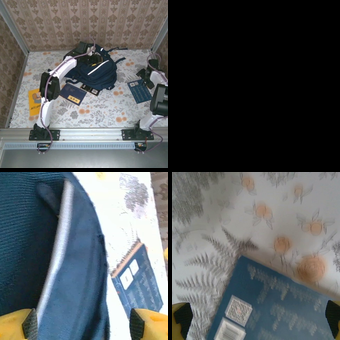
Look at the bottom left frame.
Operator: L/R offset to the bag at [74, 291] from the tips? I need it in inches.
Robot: 0.3 inches left
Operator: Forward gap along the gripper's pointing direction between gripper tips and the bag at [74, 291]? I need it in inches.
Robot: Approx. 2.5 inches
